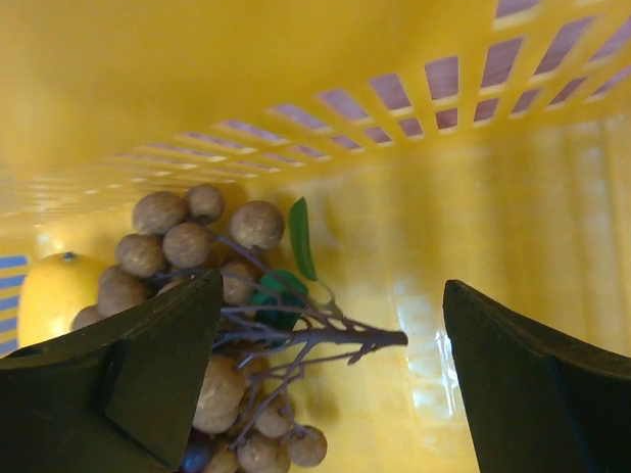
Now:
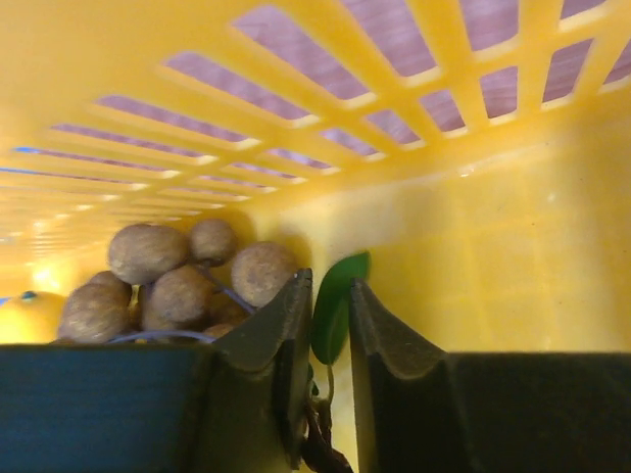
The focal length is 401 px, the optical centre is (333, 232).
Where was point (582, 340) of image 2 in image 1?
[490, 247]
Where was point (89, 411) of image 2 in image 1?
on the gripper
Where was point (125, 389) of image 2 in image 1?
on the gripper
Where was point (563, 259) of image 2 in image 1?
[477, 194]
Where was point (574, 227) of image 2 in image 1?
[484, 171]
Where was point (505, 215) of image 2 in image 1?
[440, 164]
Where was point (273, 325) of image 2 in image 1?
on the gripper
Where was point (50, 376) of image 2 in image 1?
on the gripper
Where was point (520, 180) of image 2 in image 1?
[449, 140]
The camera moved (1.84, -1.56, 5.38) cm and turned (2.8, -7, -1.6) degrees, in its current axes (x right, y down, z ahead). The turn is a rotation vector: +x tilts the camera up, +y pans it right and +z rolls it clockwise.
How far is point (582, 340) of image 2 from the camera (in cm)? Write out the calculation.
In image 1: (490, 247)
Lens distortion: small
Without the rotation = (490, 247) rotated by (-2.8, 7, 1.6) degrees = (550, 274)
Disparity in y = 274 - 340 = -66 px
Pixels from centre = 274 - 232 = 42 px
Depth = (focal length * move down - pixels from centre * move ahead) / disparity = (401 * (-1.56) - 42 * 5.38) / (-66) = (-625.56 - 225.96) / (-66) = -851.52 / (-66) = 12.9 cm
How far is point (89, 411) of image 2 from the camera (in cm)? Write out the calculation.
In image 1: it moves with the camera, so can't triangulate
Depth ~ 3.1 cm
